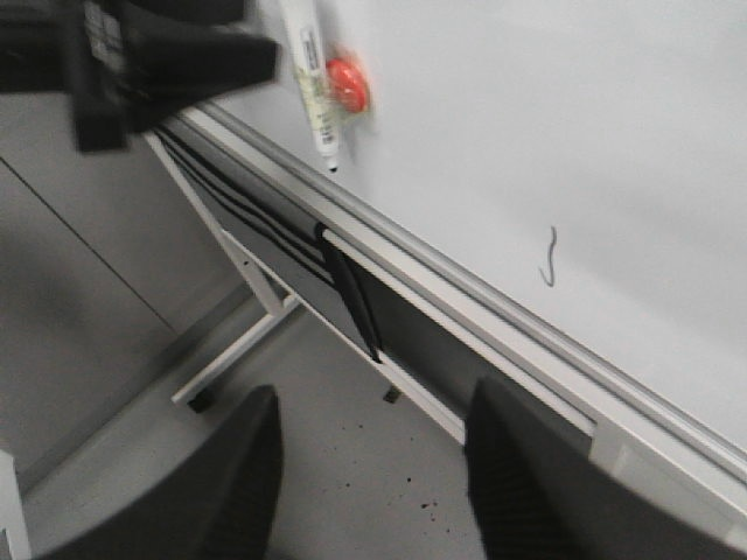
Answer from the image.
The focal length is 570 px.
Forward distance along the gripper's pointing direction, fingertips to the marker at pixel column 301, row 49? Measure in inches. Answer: In the gripper's forward direction, the gap from the tips to the marker at pixel column 301, row 49 measures 7.4in.
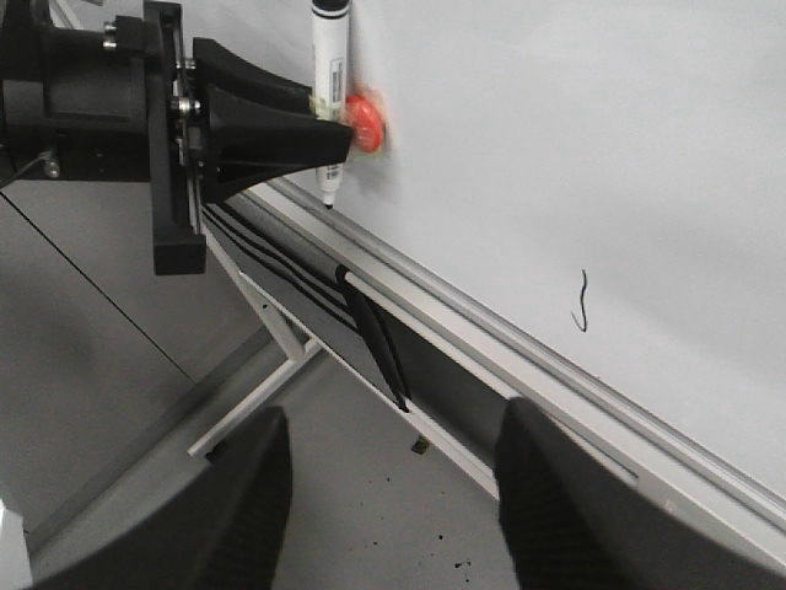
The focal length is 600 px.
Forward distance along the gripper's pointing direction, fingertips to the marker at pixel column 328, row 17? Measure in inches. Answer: In the gripper's forward direction, the gap from the tips to the marker at pixel column 328, row 17 measures 6.9in.
